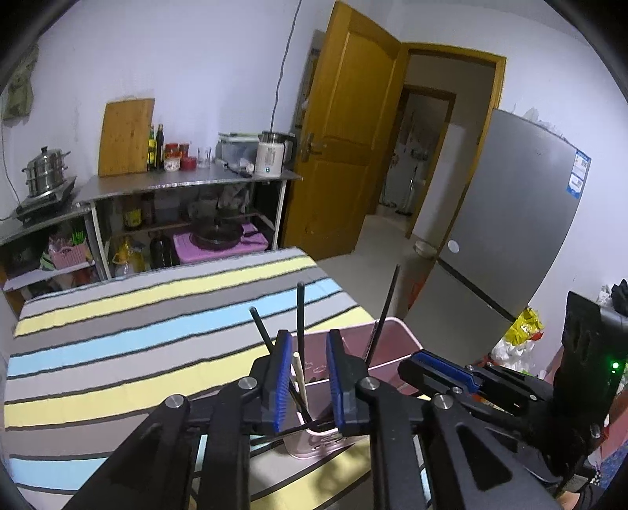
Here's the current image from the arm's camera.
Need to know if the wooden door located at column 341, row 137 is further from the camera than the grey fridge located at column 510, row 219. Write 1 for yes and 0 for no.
1
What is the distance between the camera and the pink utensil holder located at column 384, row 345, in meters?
0.288
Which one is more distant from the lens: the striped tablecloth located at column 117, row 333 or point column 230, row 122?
point column 230, row 122
